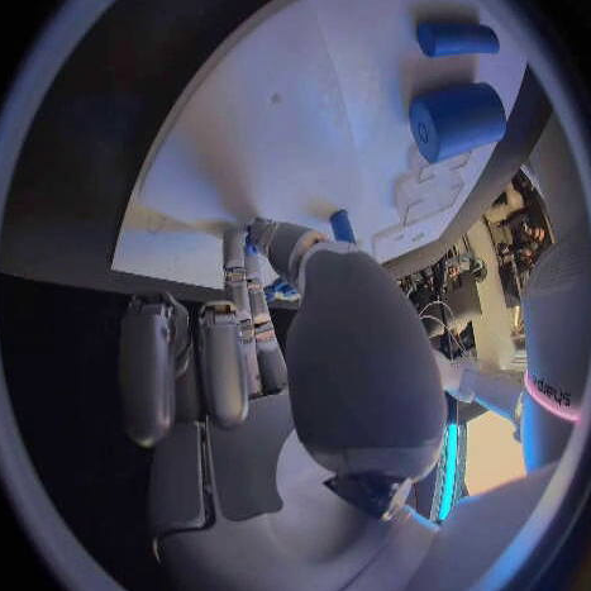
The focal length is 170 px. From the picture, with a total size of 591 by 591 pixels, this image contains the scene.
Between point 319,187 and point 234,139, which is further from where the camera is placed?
point 319,187

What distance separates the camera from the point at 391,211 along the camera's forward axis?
6.67 inches

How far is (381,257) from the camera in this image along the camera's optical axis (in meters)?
0.307

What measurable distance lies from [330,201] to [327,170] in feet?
0.109

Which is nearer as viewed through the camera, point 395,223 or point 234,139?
point 234,139

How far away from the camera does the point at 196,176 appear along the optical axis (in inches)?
3.20

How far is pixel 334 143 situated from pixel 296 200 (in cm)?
4.9

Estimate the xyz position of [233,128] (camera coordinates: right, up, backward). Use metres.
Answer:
(-0.031, 0.067, -0.066)

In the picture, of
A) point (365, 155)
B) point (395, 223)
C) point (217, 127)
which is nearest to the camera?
point (217, 127)

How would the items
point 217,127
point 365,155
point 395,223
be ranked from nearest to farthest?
1. point 217,127
2. point 365,155
3. point 395,223

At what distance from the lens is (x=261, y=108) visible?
61 mm

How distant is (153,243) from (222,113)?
0.112 meters

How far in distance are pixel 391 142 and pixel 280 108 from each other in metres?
0.080

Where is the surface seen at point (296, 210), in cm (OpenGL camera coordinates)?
(0.1, 5.8, -13.8)

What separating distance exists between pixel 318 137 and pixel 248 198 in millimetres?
58

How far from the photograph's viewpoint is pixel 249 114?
0.062m

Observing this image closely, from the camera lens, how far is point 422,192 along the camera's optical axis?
0.393 ft

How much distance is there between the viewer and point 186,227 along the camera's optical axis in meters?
0.116

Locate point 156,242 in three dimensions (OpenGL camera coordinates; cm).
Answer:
(-12.1, 3.7, -11.6)

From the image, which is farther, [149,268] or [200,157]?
[149,268]

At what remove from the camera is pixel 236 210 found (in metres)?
0.118

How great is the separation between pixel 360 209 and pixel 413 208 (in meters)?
0.054

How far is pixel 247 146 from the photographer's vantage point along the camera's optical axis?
7.7 centimetres
